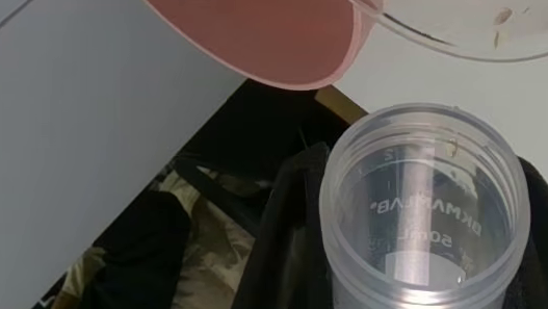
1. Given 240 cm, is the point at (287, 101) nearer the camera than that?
Yes
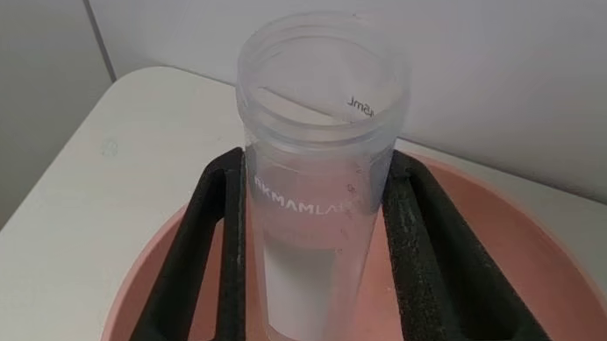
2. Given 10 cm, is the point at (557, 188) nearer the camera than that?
No
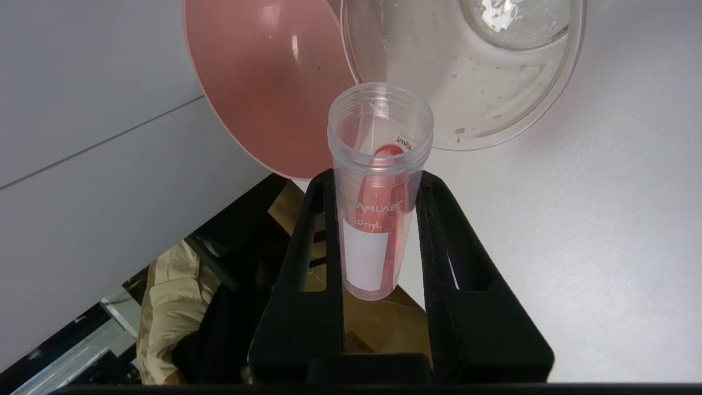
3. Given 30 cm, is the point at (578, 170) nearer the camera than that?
Yes
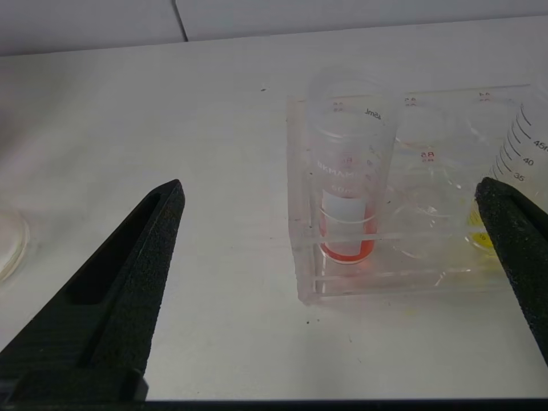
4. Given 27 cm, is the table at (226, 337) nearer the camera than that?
Yes
